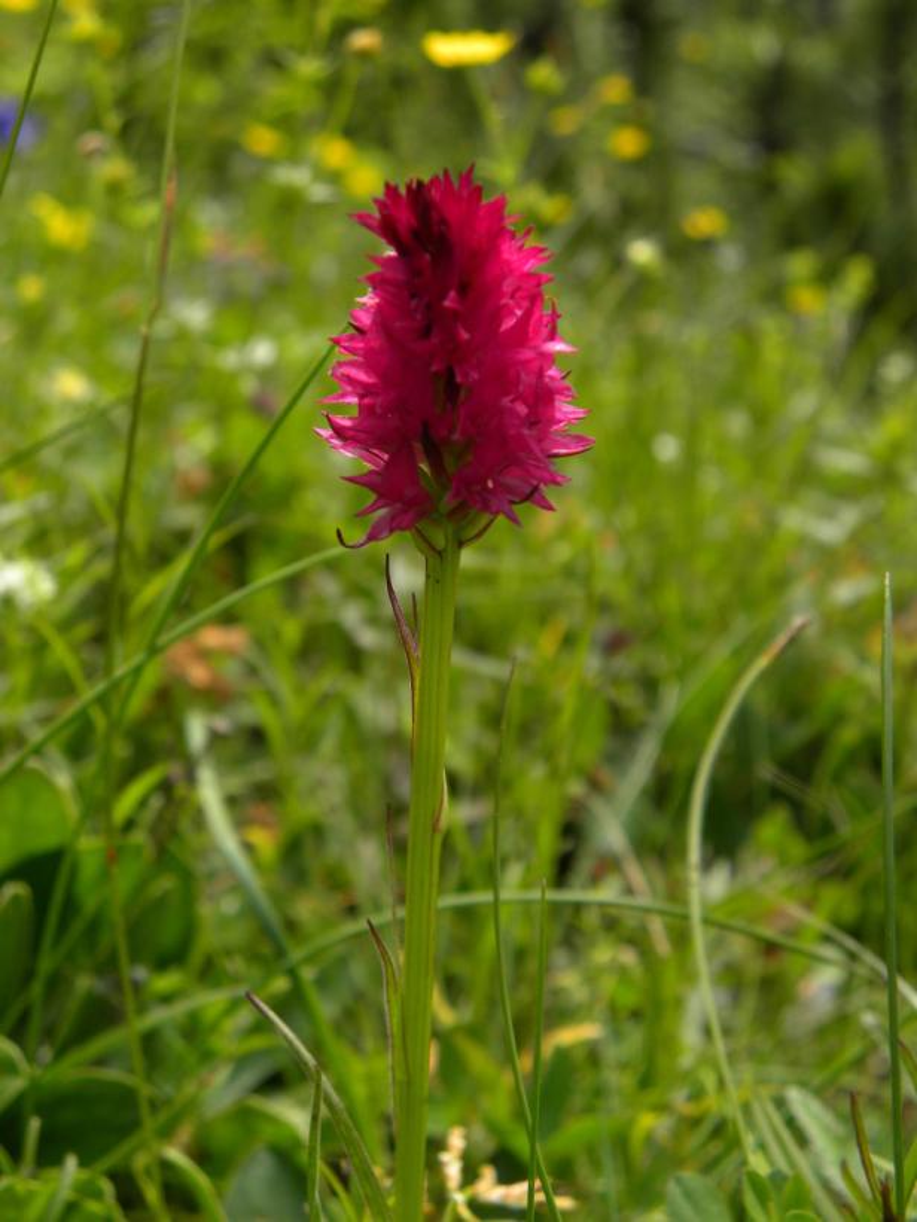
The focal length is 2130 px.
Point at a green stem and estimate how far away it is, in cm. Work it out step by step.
Position in the image: (890, 895)
Endpoints: (886, 573), (899, 1216)
Size in pixels = √((899 - 886)² + (1216 - 573)²) = 643 px
Real size ≈ 7.6 cm
Depth = focal length × real size / size in pixels = 2130 × 7.6 / 643 = 25.2 cm
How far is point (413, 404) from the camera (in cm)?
23.2
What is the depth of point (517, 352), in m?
0.233
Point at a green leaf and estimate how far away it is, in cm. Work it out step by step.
Position in the image: (314, 1155)
Endpoints: (311, 1221), (319, 1072)
Size in pixels = √((319 - 311)² + (1221 - 1072)²) = 149 px
Real size ≈ 1.8 cm
Depth = focal length × real size / size in pixels = 2130 × 1.8 / 149 = 25.7 cm
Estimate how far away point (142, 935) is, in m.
0.388
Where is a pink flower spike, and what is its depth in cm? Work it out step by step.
Position in the image: (453, 363)
Endpoints: (447, 173), (459, 521)
Size in pixels = √((459 - 447)² + (521 - 173)²) = 348 px
Real size ≈ 3.8 cm
Depth = focal length × real size / size in pixels = 2130 × 3.8 / 348 = 23.3 cm
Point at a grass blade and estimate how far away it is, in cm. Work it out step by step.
Position in the image: (695, 861)
Endpoints: (745, 1155), (785, 628)
Size in pixels = √((785 - 745)² + (1155 - 628)²) = 529 px
Real size ≈ 8.1 cm
Depth = focal length × real size / size in pixels = 2130 × 8.1 / 529 = 32.6 cm
